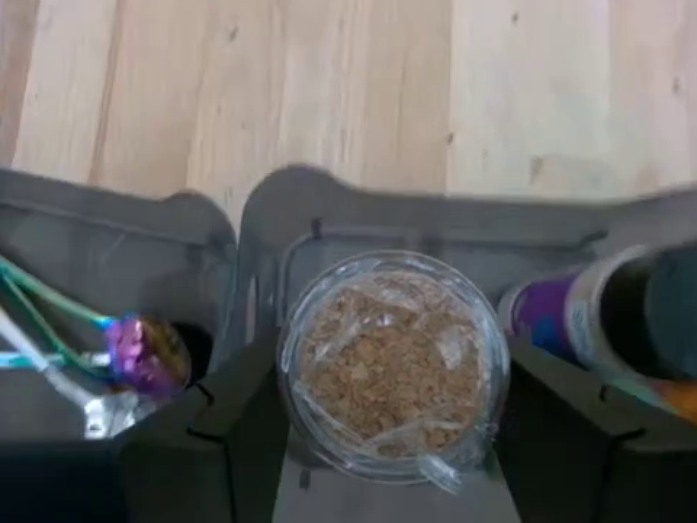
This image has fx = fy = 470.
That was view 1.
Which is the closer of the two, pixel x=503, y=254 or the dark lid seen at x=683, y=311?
the dark lid seen at x=683, y=311
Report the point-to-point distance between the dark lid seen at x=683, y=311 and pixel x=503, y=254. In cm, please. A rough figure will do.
12 cm
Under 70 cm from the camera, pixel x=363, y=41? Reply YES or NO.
YES
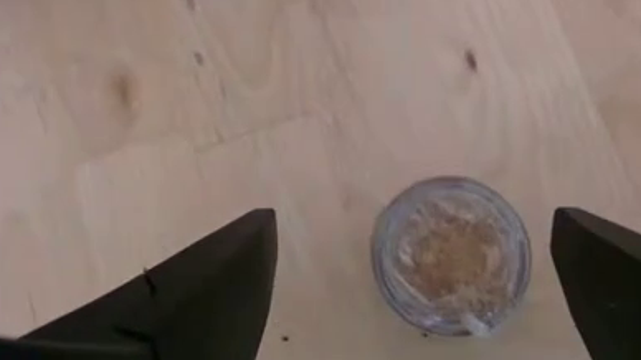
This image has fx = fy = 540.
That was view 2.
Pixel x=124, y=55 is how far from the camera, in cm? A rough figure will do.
21 cm
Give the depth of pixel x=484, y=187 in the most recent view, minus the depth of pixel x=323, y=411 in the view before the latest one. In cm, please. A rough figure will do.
10 cm
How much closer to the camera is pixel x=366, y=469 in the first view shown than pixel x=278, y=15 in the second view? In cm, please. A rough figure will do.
12 cm
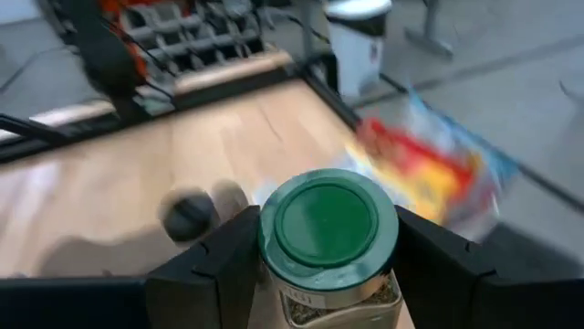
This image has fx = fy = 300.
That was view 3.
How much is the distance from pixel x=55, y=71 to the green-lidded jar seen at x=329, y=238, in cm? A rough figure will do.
431 cm
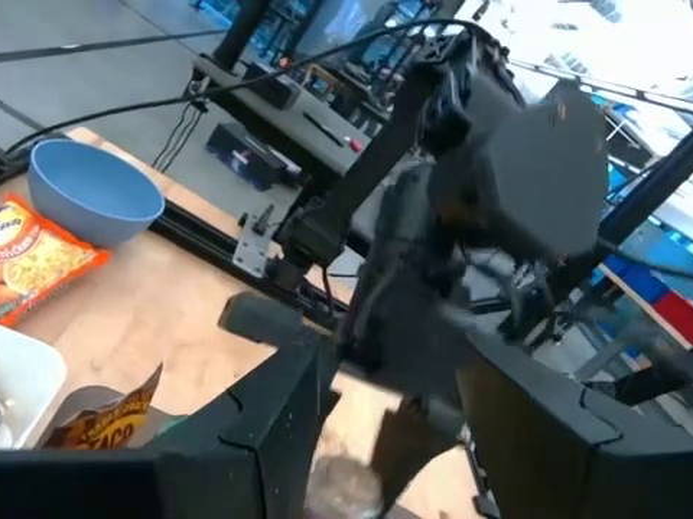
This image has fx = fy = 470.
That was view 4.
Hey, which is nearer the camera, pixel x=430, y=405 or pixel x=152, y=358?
pixel x=430, y=405
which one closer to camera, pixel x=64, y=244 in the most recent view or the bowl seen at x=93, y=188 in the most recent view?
pixel x=64, y=244 in the most recent view
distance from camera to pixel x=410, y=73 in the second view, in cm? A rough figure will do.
19 cm
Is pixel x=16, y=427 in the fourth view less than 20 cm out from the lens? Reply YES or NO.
NO
